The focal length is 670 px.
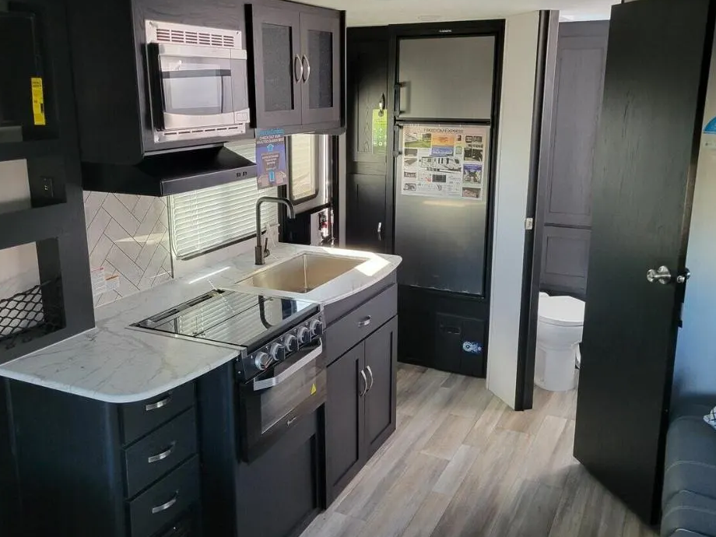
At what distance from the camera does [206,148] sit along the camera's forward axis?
105 inches

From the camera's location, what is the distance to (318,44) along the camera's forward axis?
311 centimetres

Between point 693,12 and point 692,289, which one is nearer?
point 693,12

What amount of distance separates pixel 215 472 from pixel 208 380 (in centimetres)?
33

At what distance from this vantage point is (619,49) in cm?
275

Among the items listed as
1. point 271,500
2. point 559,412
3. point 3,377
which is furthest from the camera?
point 559,412

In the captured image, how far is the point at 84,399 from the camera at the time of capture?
6.39ft

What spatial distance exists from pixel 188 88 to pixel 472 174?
2.09 m

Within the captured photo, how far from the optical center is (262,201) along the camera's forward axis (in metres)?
3.22

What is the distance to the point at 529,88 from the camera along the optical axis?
3472mm

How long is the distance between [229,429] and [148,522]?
1.20 feet

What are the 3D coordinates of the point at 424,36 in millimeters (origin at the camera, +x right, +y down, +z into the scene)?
(382, -1332, 3847)

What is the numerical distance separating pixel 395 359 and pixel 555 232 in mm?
1997

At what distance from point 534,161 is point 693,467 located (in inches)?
67.5

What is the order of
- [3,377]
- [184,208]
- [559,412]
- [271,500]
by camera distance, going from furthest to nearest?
[559,412]
[184,208]
[271,500]
[3,377]

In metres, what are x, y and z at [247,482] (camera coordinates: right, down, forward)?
(-0.38, 0.73, 2.32)

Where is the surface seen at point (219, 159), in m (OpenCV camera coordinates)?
(-0.54, -0.42, 2.59)

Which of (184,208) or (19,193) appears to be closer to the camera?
(19,193)

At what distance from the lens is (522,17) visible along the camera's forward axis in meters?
3.42

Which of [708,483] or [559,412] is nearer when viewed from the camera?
[708,483]

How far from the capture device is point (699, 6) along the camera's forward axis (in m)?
2.38

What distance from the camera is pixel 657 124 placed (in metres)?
2.60

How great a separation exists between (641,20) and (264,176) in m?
1.73
